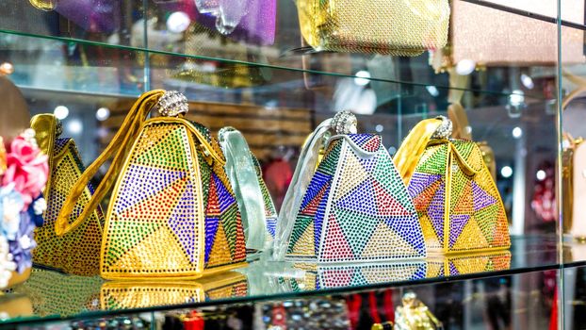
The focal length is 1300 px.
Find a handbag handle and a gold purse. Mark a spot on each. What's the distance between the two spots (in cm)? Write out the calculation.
Handbag handle: pixel (119, 159), depth: about 137.0 cm
Gold purse: pixel (56, 193), depth: about 138.7 cm
Gap across the image: about 7.9 cm
Depth gap = 138.7 - 137.0 = 1.7 cm
Total distance = sqrt(gap across the image^2 + depth gap^2) = sqrt(7.9^2 + 1.7^2) = 8.1 cm
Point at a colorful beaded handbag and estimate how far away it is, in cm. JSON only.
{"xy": [162, 197], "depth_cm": 130.9}
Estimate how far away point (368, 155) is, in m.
1.480
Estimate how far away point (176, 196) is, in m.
1.316
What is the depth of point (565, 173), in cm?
181.7
